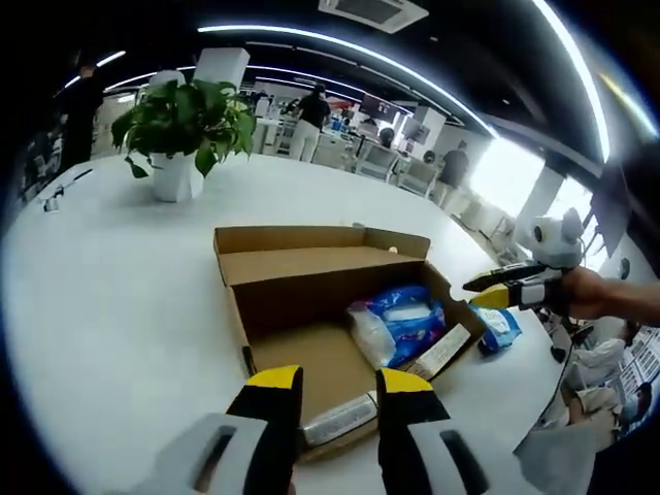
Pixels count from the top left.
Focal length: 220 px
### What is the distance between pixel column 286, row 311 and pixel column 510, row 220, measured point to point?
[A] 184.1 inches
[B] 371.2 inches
A

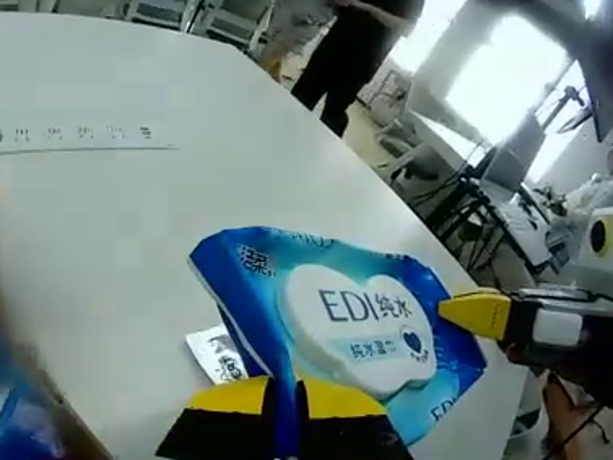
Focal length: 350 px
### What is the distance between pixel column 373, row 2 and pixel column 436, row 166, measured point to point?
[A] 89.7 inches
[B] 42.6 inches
B

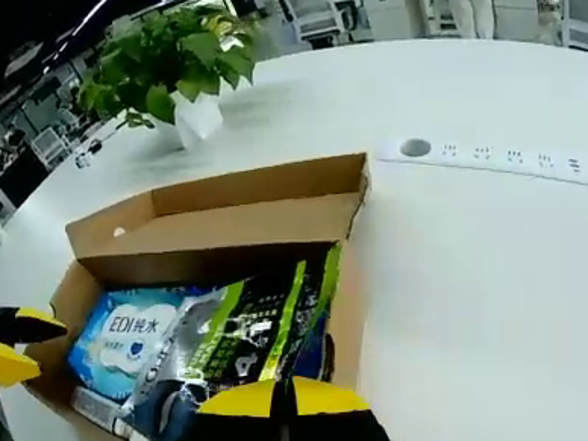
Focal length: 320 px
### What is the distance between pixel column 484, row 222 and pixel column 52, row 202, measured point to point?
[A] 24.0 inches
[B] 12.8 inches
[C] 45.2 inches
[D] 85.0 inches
C

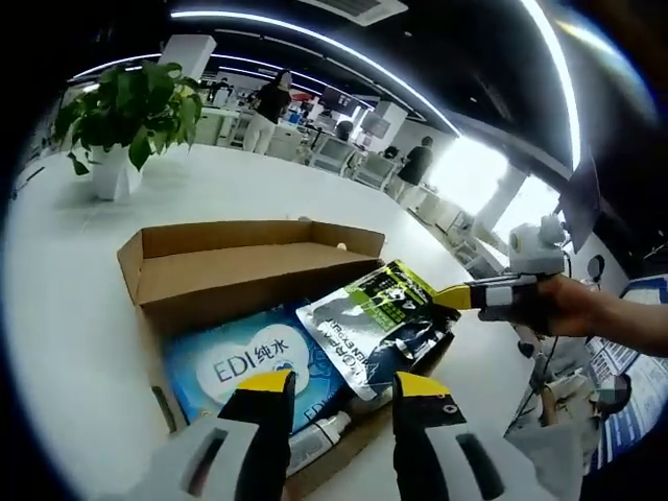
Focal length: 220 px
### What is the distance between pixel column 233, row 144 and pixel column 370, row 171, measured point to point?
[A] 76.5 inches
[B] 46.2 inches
A

